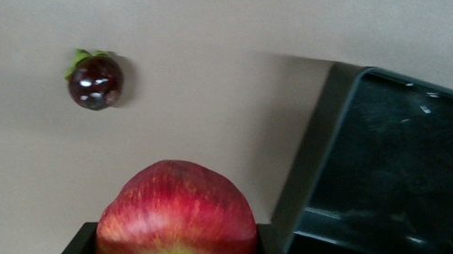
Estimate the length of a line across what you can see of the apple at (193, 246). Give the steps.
Physical size ≈ 6.1 cm
Endpoints: (96, 246), (256, 246)
Size in the image = 256 - 96 = 160 px
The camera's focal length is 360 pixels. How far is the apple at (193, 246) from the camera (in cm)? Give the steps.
Distance from the camera = focal length * physical size / size in the image = 360 * 6.1 / 160 = 13.7 cm
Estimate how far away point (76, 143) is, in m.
0.449
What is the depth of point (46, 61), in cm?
42.0
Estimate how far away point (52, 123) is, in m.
0.443
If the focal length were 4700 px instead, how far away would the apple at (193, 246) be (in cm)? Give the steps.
Distance from the camera = focal length * physical size / size in the image = 4700 * 6.1 / 160 = 179.2 cm
